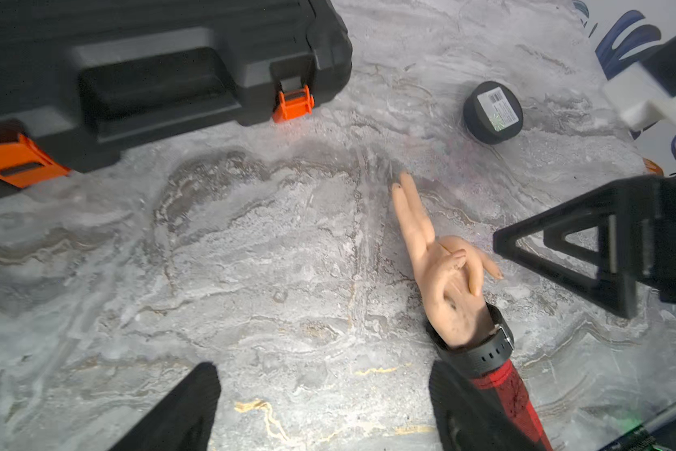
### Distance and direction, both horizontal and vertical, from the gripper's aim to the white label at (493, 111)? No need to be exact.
Jog 23 centimetres to the right and 5 centimetres up.

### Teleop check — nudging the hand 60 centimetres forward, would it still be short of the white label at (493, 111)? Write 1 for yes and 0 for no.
0

